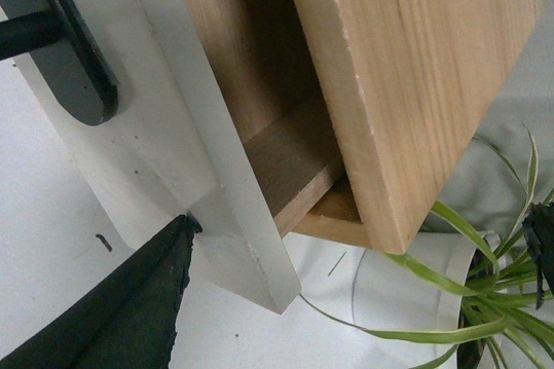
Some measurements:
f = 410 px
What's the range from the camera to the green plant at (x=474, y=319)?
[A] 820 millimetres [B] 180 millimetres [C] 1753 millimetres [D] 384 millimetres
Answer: [D]
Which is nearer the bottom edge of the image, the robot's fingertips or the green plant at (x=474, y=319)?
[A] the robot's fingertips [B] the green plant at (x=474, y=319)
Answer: [B]
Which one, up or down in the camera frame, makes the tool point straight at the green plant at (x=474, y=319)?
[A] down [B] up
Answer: [A]
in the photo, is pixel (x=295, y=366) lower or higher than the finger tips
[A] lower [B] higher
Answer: [A]
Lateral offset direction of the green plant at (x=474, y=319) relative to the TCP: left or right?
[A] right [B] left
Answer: [A]
